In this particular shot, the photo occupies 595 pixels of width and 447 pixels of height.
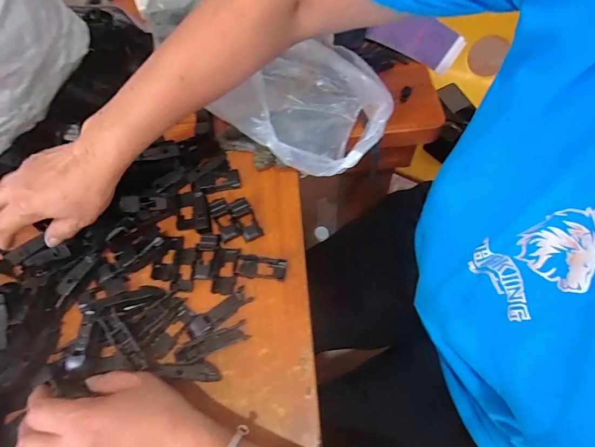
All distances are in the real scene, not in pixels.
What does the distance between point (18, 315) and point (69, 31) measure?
32.4 cm

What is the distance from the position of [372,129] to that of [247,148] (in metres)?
0.159

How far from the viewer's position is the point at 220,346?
36.7 cm

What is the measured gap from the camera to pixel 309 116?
44.8 cm

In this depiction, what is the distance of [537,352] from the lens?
0.256m

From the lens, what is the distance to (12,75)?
0.362 meters

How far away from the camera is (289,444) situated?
13.04 inches

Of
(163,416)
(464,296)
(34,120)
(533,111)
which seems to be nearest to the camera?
(533,111)

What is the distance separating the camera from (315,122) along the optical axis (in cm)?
44.2

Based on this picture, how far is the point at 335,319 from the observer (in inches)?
21.54

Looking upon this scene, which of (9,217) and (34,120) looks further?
(34,120)

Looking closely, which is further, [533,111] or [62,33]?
[62,33]

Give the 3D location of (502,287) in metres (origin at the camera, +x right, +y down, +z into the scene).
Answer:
(0.162, 0.050, 0.290)

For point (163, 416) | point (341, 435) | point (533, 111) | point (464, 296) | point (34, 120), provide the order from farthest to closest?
point (341, 435)
point (34, 120)
point (464, 296)
point (163, 416)
point (533, 111)

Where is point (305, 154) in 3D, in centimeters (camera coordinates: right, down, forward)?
(0.9, -8.1, 42.9)

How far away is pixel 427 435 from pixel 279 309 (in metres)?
0.253

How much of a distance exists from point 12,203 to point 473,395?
0.497 m

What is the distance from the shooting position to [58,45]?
406 millimetres

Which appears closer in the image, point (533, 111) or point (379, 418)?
point (533, 111)

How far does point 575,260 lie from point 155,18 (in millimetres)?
573

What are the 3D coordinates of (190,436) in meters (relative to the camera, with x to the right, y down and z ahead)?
(-0.082, 0.163, 0.282)

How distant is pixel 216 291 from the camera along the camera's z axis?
391 mm

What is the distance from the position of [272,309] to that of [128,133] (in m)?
0.219
